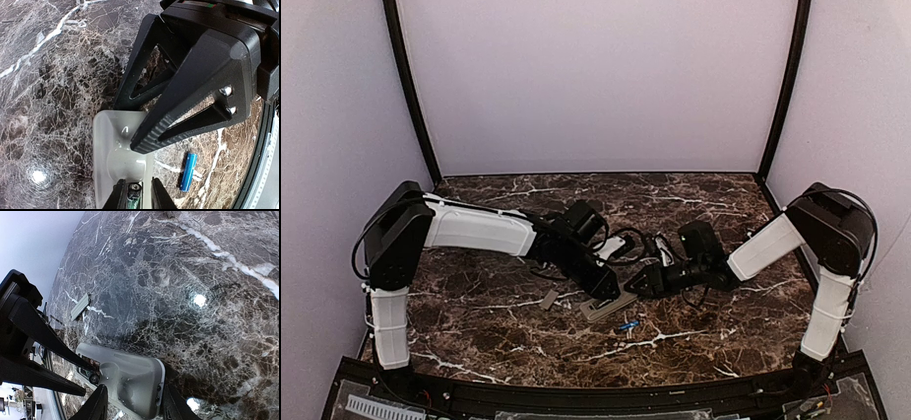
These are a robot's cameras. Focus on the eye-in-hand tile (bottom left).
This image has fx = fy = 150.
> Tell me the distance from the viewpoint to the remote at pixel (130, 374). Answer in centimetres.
Around 10.1 cm.
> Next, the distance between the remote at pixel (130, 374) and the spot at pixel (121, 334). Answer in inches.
2.1 in
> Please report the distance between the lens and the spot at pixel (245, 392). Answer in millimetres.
I'd say 59 mm.
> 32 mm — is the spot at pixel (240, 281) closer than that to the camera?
No
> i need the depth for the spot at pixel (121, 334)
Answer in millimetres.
I'd say 148 mm.
